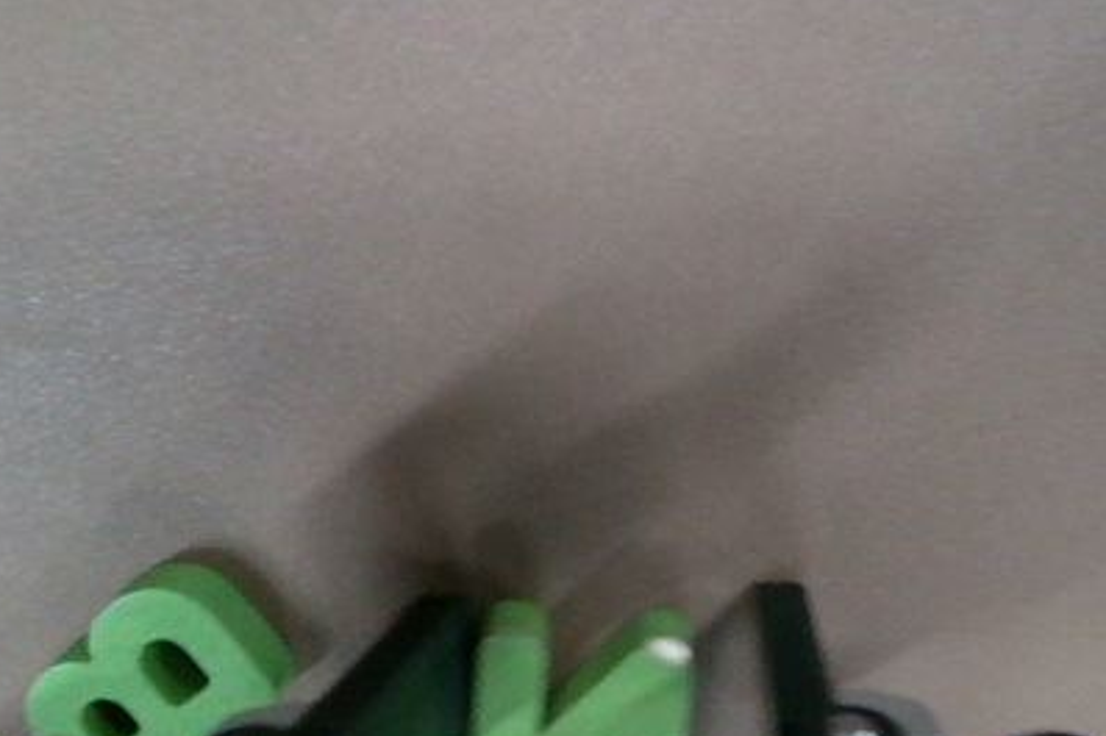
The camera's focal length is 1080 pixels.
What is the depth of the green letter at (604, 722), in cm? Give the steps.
Physical size ≈ 2.8 cm
Opposite edges: (475, 715), (688, 728)
Size in pixels = √((688 - 475)² + (728 - 715)²) = 213 px
Distance = focal length × physical size / size in pixels = 1080 × 2.8 / 213 = 14.2 cm
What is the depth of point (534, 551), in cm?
15.0
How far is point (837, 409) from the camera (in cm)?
14.8
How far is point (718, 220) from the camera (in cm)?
14.3
